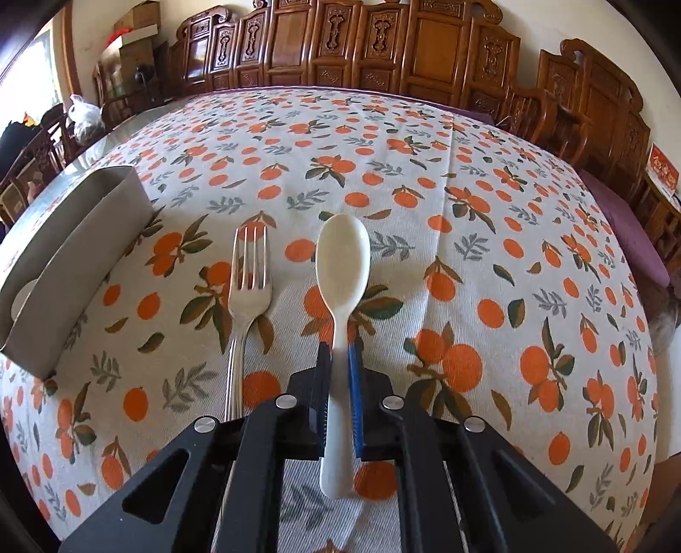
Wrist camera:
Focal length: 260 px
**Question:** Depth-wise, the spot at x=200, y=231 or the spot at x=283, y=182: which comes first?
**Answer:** It looks like the spot at x=200, y=231 is nearer.

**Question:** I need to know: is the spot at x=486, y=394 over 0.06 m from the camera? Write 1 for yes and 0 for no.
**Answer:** 1

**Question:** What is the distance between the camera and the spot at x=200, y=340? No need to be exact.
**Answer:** Its depth is about 0.13 m.

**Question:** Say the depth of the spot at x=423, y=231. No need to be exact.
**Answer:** It's about 0.19 m away.

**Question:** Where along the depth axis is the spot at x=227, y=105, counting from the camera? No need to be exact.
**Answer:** I'd estimate 0.44 m.

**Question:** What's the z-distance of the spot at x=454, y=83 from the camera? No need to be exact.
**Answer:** 0.76 m.

